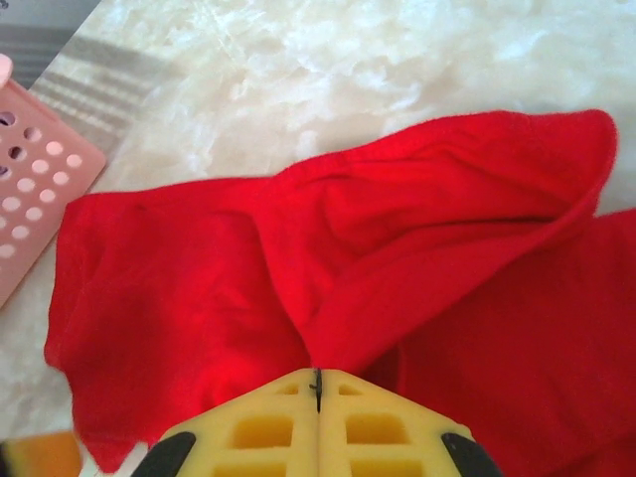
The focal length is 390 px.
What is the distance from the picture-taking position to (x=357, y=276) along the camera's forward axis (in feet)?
0.556

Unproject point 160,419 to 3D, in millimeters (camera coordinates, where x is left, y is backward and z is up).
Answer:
(71, -175, -80)

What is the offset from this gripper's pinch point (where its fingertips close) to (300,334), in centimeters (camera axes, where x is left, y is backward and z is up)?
(0.8, -7.6, -0.4)

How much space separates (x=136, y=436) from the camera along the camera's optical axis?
18.0 centimetres

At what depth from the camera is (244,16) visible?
0.991ft

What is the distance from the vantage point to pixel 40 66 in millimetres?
434

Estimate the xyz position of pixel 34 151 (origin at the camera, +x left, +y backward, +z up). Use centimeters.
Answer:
(17.8, -24.3, 5.7)

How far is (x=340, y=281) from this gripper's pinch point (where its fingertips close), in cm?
8.1

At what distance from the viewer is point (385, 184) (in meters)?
0.182

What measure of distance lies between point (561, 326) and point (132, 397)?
19.0cm

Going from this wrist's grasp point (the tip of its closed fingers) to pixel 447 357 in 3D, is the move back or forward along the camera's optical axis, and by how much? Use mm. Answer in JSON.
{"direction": "forward", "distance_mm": 55}

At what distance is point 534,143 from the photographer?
0.152 m

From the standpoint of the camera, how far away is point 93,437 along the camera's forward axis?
189mm

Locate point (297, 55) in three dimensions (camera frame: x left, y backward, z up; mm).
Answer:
(14, -264, 127)

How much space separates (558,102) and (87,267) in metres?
0.279

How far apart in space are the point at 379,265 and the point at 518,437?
0.080 metres

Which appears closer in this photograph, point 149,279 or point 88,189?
point 149,279

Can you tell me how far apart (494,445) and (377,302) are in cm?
6.4

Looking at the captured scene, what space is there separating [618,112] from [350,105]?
0.132 metres

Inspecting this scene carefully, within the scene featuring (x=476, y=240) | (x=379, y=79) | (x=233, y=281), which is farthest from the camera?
(x=379, y=79)

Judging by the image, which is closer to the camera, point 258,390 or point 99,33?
point 258,390

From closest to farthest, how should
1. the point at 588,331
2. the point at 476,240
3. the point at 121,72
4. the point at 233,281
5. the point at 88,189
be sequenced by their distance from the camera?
1. the point at 588,331
2. the point at 476,240
3. the point at 233,281
4. the point at 88,189
5. the point at 121,72

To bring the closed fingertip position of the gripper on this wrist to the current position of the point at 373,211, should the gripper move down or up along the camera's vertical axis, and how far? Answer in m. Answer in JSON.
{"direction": "up", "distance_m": 0.050}

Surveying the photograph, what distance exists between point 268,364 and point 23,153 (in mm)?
206

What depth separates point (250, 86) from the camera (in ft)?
0.880

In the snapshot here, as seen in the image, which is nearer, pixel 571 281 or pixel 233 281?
pixel 571 281

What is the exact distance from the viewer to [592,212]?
0.473 ft
